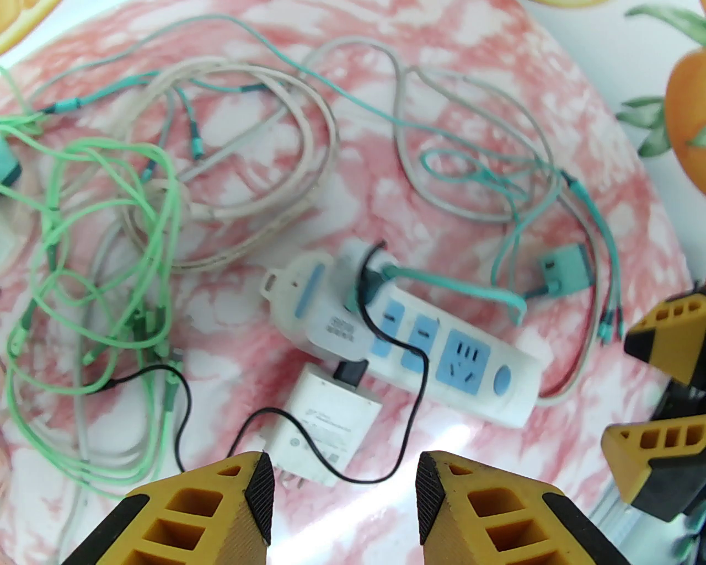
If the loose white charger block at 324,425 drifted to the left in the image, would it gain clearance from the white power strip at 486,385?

yes

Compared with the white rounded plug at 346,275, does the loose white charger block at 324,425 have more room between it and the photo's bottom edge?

no

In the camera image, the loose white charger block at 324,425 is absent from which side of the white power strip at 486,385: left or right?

right

